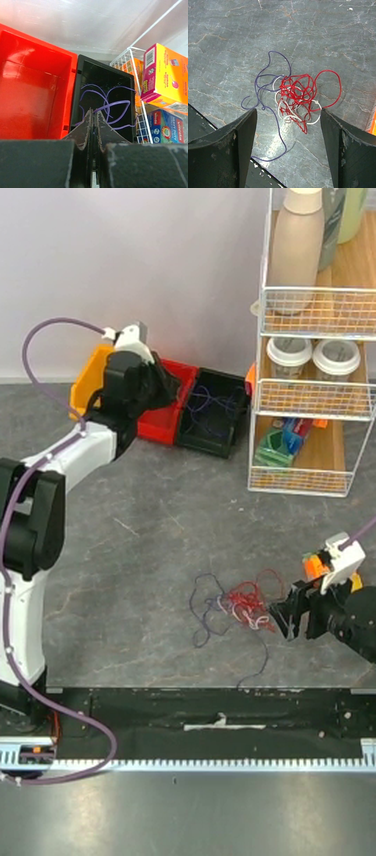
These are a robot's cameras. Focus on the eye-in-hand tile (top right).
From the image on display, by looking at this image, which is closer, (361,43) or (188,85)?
(361,43)

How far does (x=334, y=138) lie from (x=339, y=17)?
284mm

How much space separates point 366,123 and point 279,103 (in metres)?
0.153

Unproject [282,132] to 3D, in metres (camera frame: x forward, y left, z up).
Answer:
(0.280, -0.001, -0.070)

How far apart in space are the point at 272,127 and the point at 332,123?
19.4 centimetres

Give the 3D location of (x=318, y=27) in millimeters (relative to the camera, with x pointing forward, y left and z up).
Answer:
(312, -76, 138)

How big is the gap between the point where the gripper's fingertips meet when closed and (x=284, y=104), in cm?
14.2

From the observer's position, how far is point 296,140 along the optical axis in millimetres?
267

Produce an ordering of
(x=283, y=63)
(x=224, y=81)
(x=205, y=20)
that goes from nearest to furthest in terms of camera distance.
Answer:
(x=283, y=63) → (x=224, y=81) → (x=205, y=20)

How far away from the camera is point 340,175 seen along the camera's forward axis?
91 millimetres

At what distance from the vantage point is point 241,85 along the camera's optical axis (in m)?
0.339

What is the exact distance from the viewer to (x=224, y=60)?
378mm

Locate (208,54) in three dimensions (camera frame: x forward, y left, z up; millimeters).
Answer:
(403, 190, 103)

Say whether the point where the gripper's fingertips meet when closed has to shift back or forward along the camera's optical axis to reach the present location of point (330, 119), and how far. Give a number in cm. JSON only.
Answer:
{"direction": "back", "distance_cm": 3.6}

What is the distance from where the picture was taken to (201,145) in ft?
0.225

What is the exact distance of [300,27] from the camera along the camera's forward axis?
0.327 m

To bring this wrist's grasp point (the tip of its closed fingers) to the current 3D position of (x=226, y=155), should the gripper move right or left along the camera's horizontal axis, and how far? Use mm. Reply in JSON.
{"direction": "left", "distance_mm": 35}

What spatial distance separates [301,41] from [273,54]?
0.067 metres

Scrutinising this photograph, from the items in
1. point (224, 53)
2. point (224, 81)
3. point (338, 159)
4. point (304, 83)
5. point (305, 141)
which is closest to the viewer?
point (338, 159)

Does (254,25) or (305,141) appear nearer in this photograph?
(305,141)

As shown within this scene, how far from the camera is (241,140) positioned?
0.104m

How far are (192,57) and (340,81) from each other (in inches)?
15.18

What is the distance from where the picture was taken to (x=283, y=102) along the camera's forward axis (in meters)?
0.291

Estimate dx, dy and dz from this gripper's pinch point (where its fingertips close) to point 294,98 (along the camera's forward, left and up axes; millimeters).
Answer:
(112, -15, 11)

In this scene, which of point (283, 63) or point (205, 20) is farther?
point (205, 20)

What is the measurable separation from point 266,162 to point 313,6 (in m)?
0.333

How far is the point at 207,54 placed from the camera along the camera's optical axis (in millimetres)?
403
